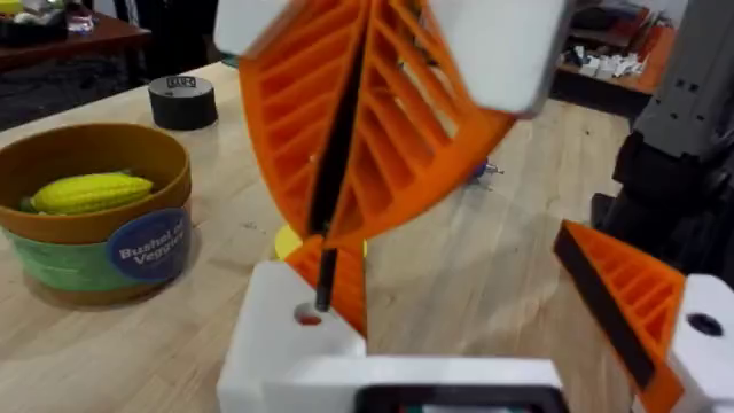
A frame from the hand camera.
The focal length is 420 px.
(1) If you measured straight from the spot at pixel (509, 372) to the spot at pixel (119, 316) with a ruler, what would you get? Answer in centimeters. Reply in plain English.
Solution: As the crow flies, the spot at pixel (509, 372) to the spot at pixel (119, 316) is 33.1cm.
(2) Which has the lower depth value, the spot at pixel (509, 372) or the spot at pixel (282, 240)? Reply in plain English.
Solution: Of the spot at pixel (282, 240) and the spot at pixel (509, 372), the one nearer the lens is the spot at pixel (509, 372).
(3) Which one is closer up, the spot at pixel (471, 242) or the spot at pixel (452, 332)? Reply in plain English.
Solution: In the depth comparison of the spot at pixel (471, 242) and the spot at pixel (452, 332), the closer one is the spot at pixel (452, 332).
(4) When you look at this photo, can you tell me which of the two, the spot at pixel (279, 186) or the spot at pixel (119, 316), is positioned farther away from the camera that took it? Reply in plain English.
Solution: Measured from the camera, the farther of the spot at pixel (279, 186) and the spot at pixel (119, 316) is the spot at pixel (119, 316).
